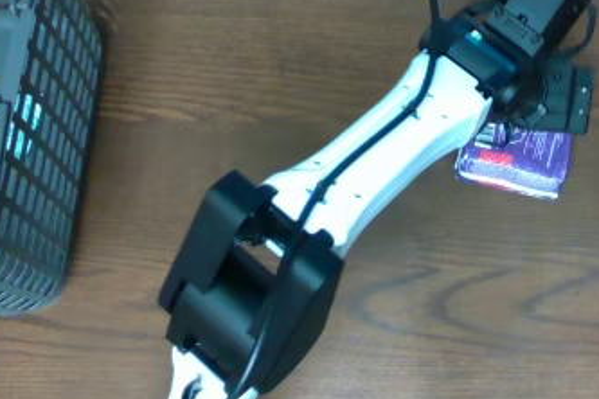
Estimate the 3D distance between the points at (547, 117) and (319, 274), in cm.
35.9
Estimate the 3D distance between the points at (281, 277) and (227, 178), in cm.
6.8
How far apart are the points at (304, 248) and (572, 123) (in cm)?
37.6
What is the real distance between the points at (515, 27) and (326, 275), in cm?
28.1
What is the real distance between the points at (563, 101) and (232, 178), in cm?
36.7
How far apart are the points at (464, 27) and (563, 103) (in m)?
0.184
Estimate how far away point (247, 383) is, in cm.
51.9
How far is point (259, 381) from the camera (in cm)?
50.1
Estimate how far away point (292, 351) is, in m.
0.508
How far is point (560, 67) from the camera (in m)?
0.754
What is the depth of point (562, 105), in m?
0.752
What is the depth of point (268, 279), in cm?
53.2
